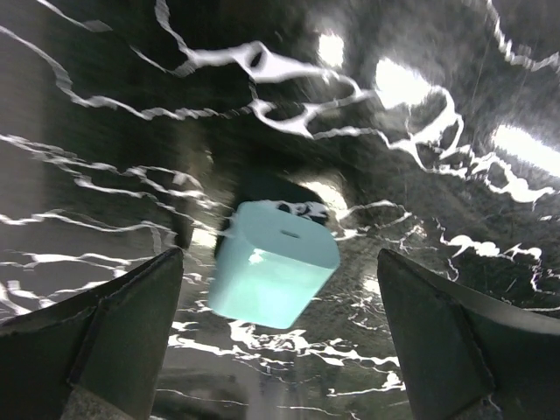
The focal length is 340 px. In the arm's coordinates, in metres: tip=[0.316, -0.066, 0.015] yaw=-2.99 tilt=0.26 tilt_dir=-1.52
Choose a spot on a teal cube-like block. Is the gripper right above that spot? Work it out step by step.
Teal cube-like block: pixel (276, 258)
Going straight down, the gripper lands at: (279, 258)
Offset right in the image ≈ 0.000 m
Offset up in the image ≈ 0.017 m
Image right, in the arm's axes = (cos(yaw), sin(yaw)) = (cos(-2.99), sin(-2.99)) = (-0.989, -0.151)
Image up, in the arm's axes = (-sin(yaw), cos(yaw)) = (0.151, -0.989)
Move = offset right * image right + offset up * image up = 0.000 * (-0.989, -0.151) + 0.017 * (0.151, -0.989) = (0.003, -0.017) m
Goal = tip + move = (0.316, -0.066) + (0.003, -0.017) = (0.319, -0.083) m
Length of the move = sqrt(0.003^2 + (-0.017)^2) = 0.017 m
Lined up (within 0.02 m)? 0.017 < 0.02, so yes
